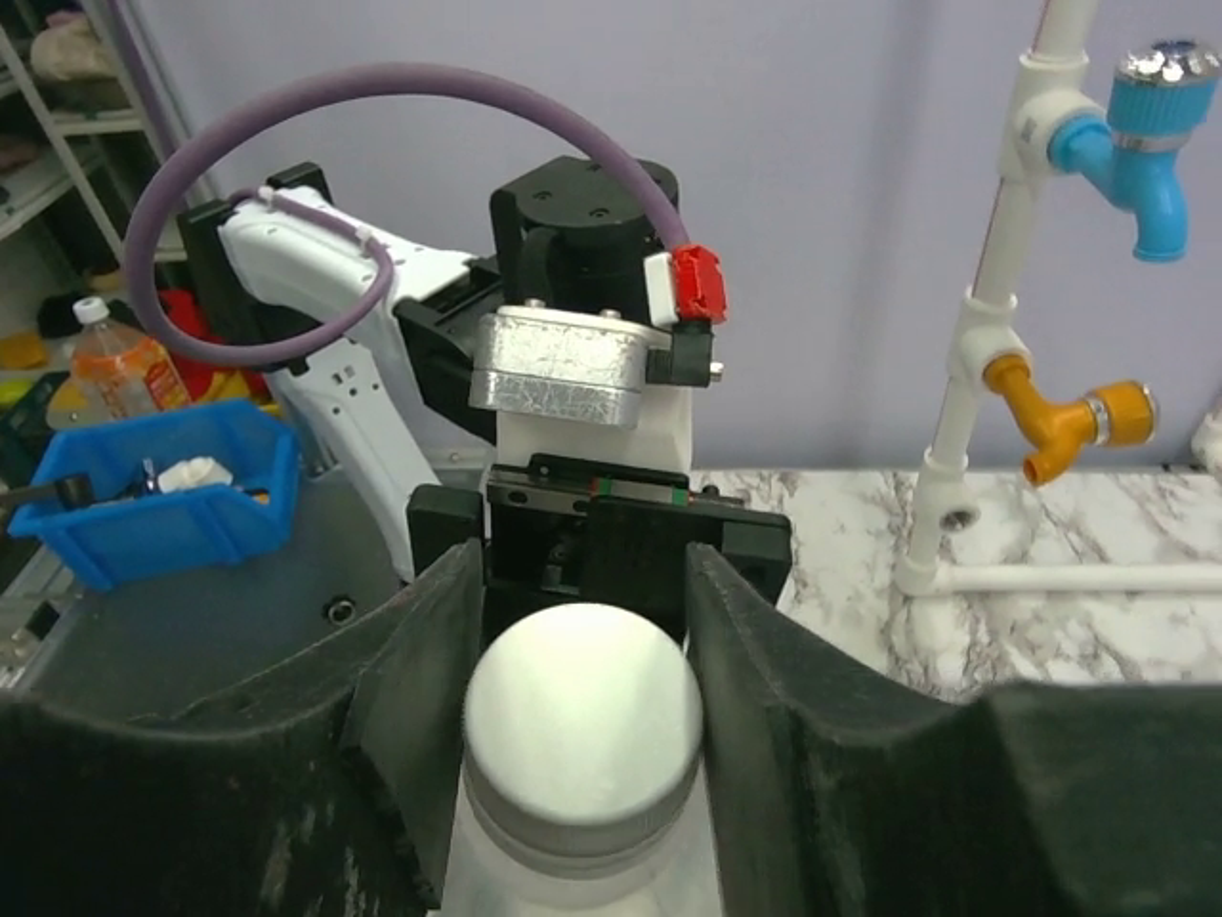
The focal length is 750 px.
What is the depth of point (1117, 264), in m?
0.70
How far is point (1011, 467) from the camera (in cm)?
85.6
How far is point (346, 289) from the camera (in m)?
0.39
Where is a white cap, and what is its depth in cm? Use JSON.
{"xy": [583, 721], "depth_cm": 11.4}
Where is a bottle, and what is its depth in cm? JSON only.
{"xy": [583, 820], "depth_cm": 10.4}
